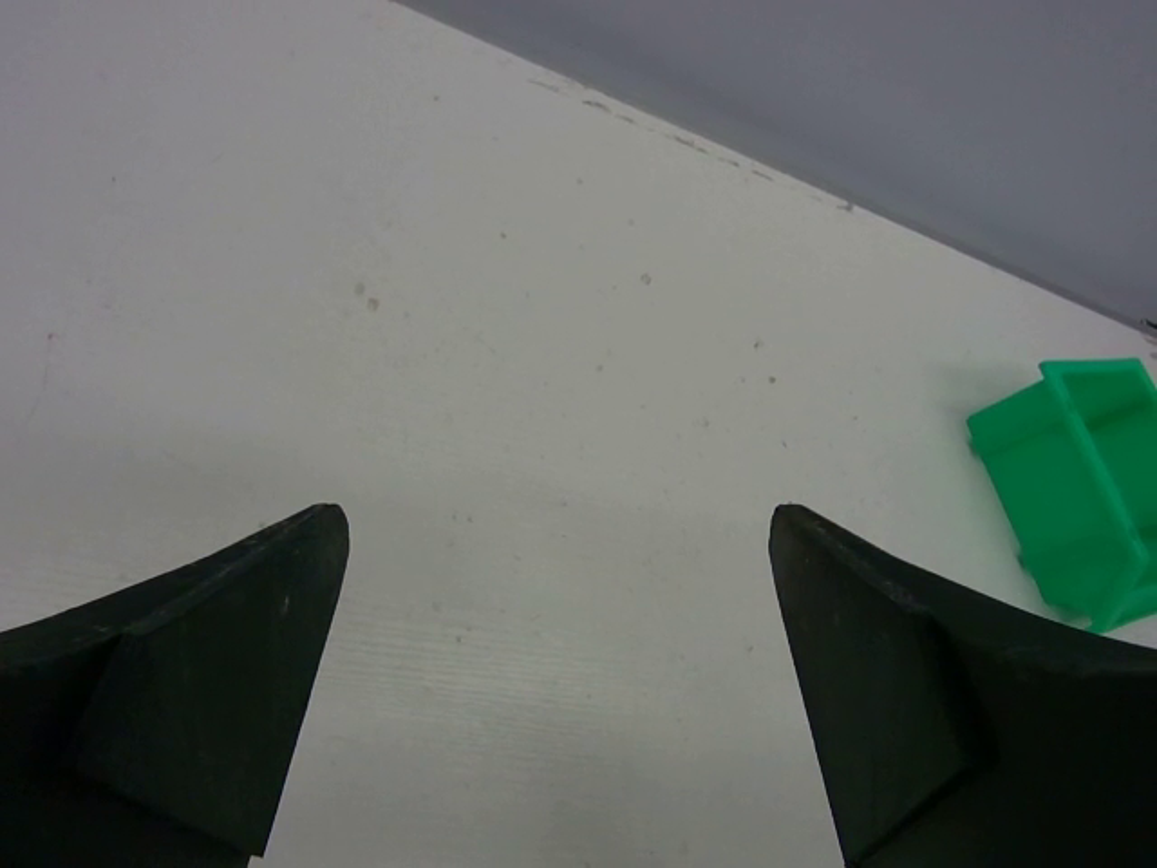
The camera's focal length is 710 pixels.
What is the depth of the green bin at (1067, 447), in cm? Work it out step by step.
True size ~ 17.4 cm
Opposite edges: (1062, 362), (1062, 608)
Size in the image = 608 - 362 = 246 px
Depth = focal length * true size / size in the image = 710 * 17.4 / 246 = 50.2 cm
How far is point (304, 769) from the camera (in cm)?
28.1
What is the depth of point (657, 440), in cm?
42.3
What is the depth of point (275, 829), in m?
0.269
